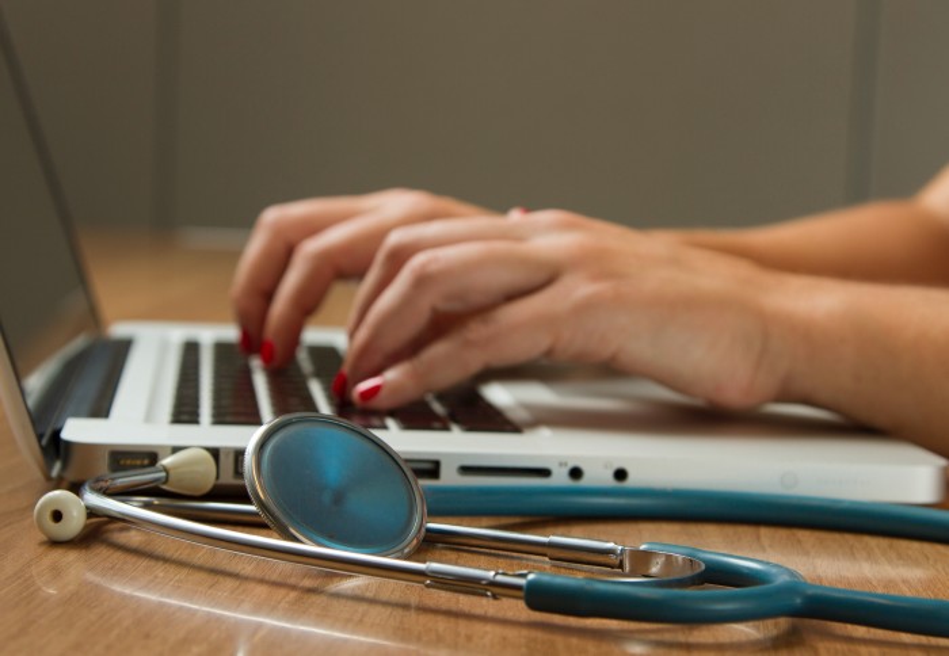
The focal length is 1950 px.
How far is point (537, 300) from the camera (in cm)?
68.1
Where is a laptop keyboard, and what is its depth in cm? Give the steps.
Position in the image: (303, 399)
Edges: (178, 380), (519, 428)
Size in the image = √((519 - 178)² + (428 - 380)²) = 344 px
Actual size ≈ 12.3 cm
Distance from the camera = focal length · actual size / size in the image = 1950 · 12.3 / 344 = 69.7 cm
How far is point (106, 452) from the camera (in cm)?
57.3
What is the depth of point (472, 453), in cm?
58.8
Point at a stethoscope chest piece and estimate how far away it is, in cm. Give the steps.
Position in the image: (334, 485)
Edges: (248, 445), (423, 529)
Size in the image = √((423 - 248)² + (529 - 445)²) = 194 px
Actual size ≈ 5.1 cm
Distance from the camera = focal length · actual size / size in the image = 1950 · 5.1 / 194 = 51.3 cm
